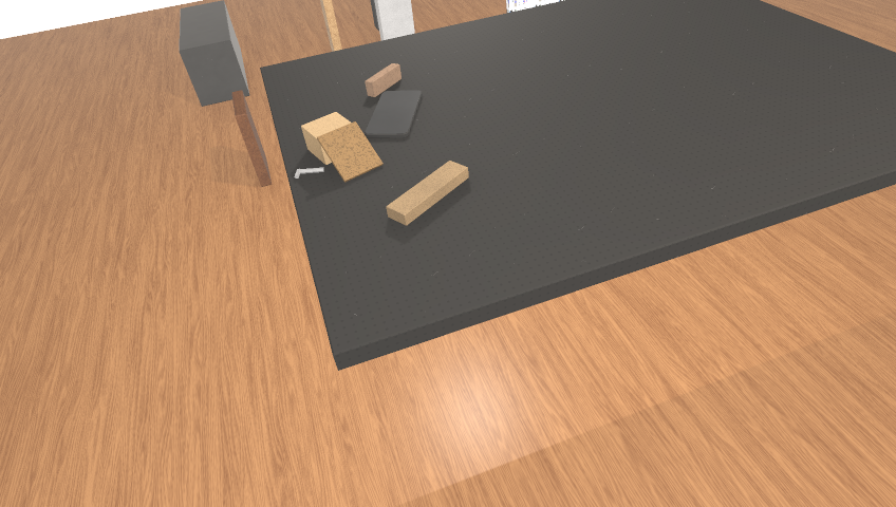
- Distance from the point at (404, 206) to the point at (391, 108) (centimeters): 30.0
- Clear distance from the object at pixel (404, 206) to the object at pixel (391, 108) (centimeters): 12.7
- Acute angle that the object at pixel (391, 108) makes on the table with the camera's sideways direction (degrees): 83
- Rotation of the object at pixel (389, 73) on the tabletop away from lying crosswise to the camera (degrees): 57
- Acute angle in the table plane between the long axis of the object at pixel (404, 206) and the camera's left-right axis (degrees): 50
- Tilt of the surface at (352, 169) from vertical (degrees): 55
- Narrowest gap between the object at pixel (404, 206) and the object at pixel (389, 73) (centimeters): 28.9
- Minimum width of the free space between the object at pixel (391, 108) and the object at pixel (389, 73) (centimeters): 1.1
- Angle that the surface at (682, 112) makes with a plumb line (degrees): 90
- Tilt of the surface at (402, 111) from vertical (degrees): 90
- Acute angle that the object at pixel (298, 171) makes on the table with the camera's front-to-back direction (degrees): 86
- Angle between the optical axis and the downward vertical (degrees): 48
